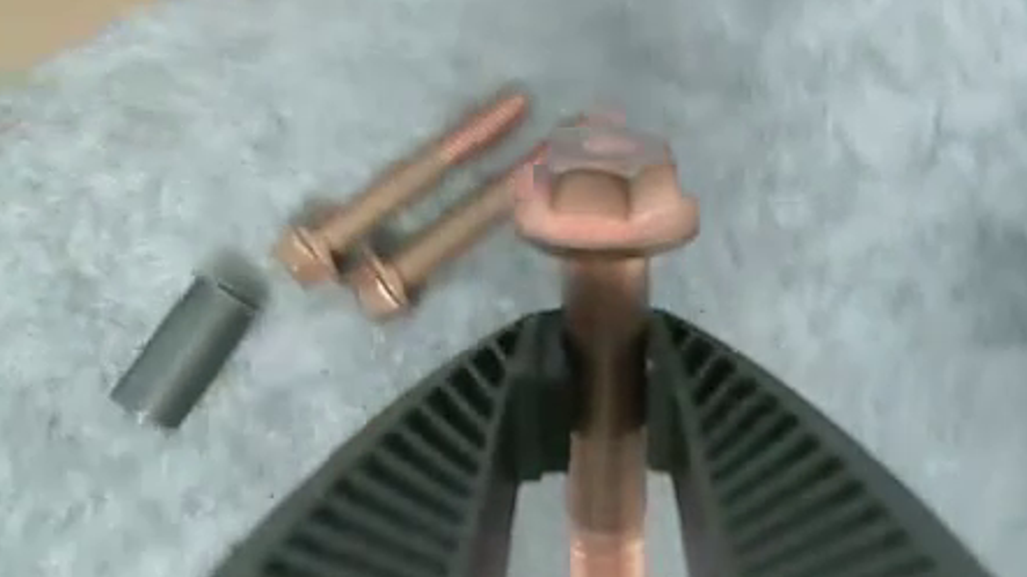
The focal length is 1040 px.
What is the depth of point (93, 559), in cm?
24.7
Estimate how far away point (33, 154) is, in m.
0.267
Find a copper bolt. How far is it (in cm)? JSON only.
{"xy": [316, 246], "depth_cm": 25.5}
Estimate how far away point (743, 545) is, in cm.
8.7
